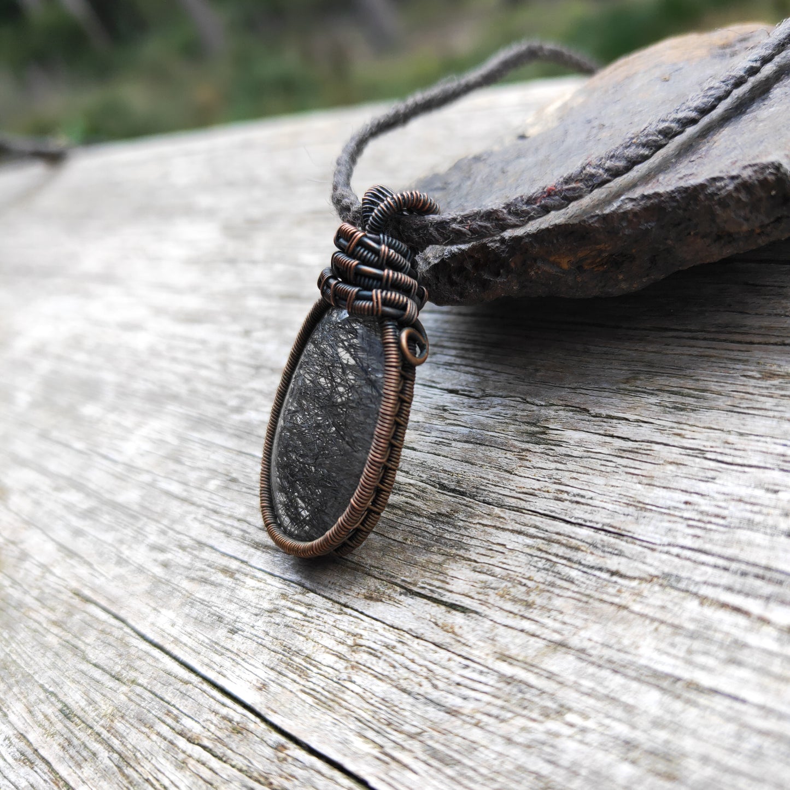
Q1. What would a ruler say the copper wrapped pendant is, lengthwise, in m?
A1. 0.048 metres or so.

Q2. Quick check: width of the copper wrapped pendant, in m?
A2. 0.017 metres

